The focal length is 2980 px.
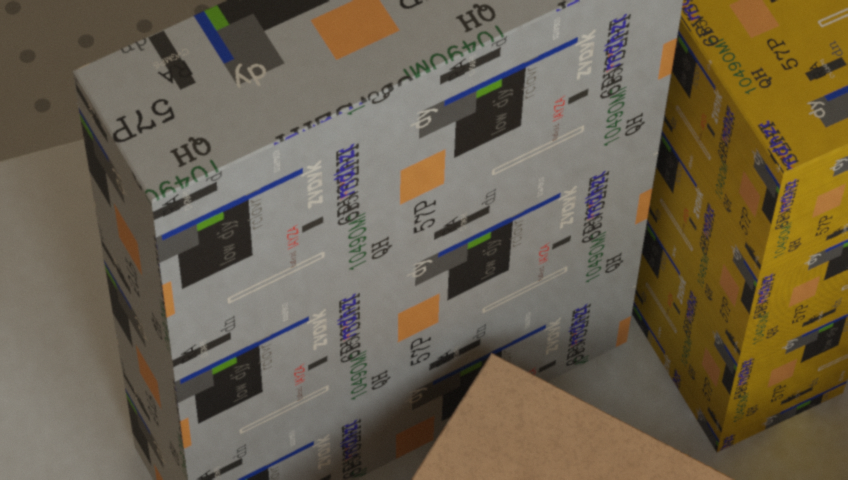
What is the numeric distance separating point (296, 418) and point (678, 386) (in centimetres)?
18.6

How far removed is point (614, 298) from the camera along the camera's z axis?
1.223 metres

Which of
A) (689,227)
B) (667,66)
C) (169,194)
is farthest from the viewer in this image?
(689,227)

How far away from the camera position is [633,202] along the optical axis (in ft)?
3.790

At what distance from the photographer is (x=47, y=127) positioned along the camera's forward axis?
2112 millimetres

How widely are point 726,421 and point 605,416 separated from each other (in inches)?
3.30

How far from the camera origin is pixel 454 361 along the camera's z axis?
118.9cm

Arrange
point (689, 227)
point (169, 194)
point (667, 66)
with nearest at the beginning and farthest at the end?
point (169, 194)
point (667, 66)
point (689, 227)

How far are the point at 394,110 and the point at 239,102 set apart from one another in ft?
0.175

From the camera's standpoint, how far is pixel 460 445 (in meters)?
1.147

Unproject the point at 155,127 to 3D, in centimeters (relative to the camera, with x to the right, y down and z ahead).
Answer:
(-8.8, -3.7, 97.2)

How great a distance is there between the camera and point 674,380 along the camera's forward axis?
4.123 ft

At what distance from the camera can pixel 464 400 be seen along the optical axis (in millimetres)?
1156

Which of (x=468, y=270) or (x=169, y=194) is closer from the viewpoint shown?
(x=169, y=194)

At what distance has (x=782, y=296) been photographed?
113.5cm

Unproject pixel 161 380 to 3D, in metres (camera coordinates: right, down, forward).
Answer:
(-0.097, 0.052, 1.100)

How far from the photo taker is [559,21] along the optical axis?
3.293 feet

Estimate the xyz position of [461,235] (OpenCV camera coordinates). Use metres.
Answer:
(0.014, -0.002, 1.099)

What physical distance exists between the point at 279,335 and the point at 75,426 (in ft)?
0.621

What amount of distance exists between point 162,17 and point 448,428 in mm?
1054

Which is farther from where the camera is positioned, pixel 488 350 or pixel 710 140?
pixel 488 350

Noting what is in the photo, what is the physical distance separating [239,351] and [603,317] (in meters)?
0.208

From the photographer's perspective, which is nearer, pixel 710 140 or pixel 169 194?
pixel 169 194
